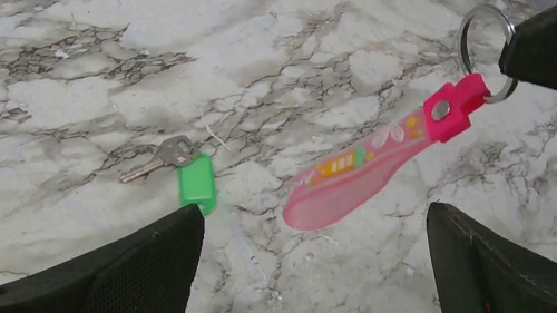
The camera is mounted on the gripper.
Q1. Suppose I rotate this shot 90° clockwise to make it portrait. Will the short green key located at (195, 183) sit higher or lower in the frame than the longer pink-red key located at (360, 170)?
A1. higher

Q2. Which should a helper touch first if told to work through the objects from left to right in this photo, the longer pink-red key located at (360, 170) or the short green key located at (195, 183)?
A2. the short green key

